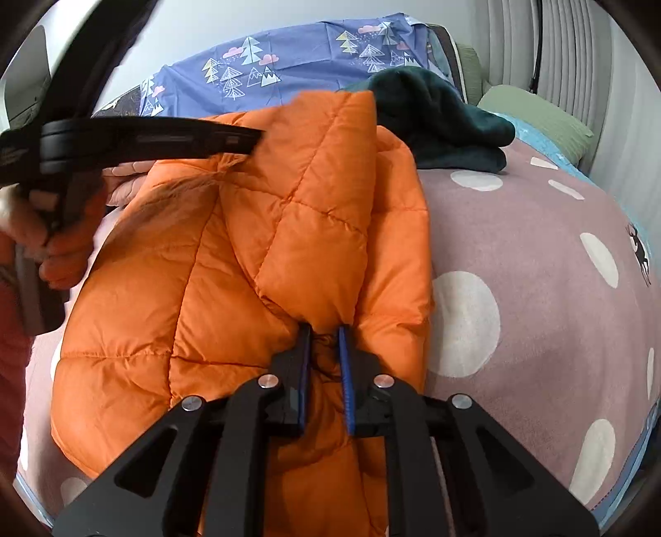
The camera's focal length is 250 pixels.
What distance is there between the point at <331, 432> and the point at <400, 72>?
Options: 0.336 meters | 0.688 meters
0.336 meters
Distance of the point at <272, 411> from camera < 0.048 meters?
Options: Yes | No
No
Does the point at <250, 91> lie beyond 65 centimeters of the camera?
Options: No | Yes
Yes
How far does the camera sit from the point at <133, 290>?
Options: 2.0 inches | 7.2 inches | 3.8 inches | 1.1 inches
3.8 inches
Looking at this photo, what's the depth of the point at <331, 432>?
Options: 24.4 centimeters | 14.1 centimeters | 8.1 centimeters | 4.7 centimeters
8.1 centimeters
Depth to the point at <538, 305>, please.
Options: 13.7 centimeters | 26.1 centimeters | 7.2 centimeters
13.7 centimeters
